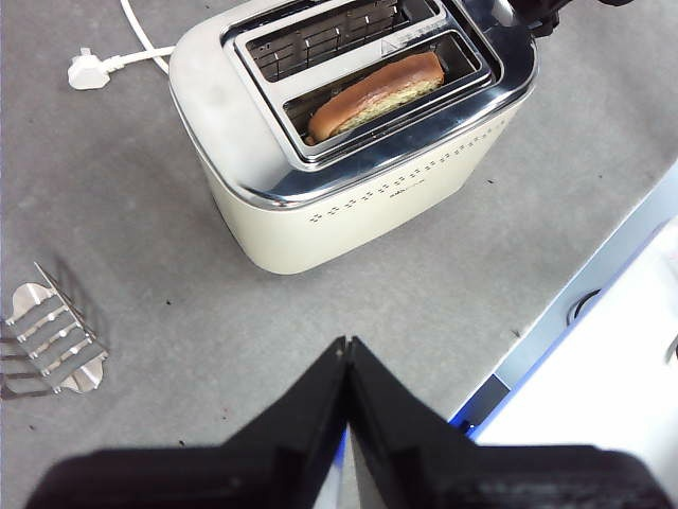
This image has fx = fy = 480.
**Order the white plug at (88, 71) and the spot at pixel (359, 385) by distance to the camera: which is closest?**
The spot at pixel (359, 385)

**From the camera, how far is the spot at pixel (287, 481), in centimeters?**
Approximately 6.3 centimeters

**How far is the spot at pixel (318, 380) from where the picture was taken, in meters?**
Approximately 0.102 meters

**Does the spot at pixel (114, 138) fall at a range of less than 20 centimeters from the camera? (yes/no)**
No

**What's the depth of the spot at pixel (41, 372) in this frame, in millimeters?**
Approximately 419 millimeters

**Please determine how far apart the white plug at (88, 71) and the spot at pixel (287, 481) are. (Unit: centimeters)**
Approximately 54.6 centimeters

